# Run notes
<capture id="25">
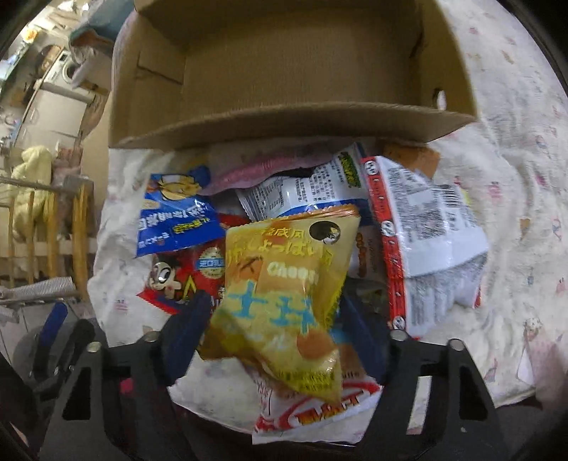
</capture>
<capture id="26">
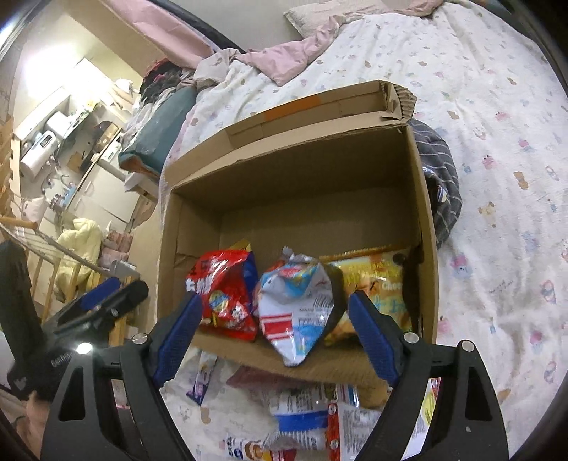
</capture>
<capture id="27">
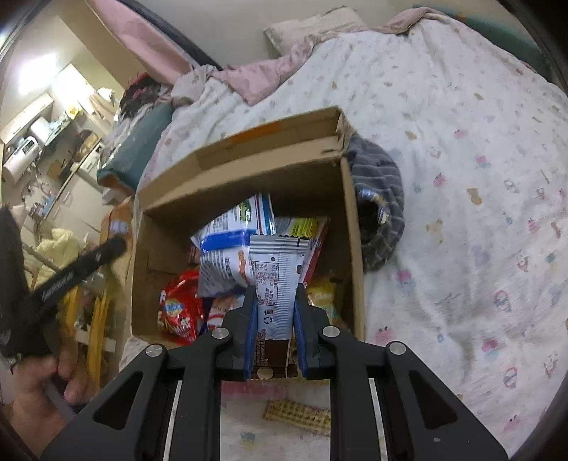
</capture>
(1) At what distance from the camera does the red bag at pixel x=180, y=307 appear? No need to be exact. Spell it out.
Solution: Twenty-three centimetres.
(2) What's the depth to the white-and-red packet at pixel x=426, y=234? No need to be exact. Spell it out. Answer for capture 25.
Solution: Nine centimetres.
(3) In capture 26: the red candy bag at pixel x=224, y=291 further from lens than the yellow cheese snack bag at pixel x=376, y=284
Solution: Yes.
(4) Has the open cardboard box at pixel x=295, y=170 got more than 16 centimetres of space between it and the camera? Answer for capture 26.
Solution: Yes.
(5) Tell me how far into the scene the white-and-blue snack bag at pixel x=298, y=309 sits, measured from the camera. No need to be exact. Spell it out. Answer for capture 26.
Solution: Eighteen centimetres.
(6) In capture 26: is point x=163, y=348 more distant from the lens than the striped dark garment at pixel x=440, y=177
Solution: No.
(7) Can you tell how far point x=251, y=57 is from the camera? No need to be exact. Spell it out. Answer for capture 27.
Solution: One hundred nine centimetres.
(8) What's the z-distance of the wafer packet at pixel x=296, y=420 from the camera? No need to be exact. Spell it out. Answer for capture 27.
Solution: Eighteen centimetres.
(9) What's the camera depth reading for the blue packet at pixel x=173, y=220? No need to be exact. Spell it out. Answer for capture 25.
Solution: Fifteen centimetres.
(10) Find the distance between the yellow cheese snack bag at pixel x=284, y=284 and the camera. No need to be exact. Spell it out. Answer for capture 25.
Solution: Nine centimetres.
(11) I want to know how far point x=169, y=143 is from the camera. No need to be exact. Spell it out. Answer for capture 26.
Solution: Fifty-two centimetres.
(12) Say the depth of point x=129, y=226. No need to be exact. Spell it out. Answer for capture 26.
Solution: Two hundred fourteen centimetres.
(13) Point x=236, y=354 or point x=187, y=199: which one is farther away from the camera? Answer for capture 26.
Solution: Point x=187, y=199.
